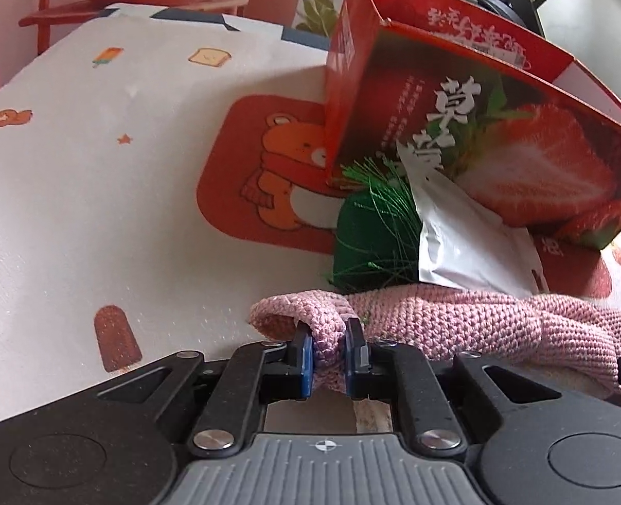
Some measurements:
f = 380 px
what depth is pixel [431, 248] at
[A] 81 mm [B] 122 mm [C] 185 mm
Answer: C
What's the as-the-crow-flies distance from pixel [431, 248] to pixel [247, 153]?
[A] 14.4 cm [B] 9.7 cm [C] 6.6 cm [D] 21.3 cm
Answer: A
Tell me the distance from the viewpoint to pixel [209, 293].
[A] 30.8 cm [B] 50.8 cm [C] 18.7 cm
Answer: C
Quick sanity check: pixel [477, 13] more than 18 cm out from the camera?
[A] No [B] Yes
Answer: B
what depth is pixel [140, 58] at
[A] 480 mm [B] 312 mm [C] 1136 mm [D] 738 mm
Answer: B
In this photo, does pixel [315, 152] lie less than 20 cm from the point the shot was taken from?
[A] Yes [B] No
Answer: B
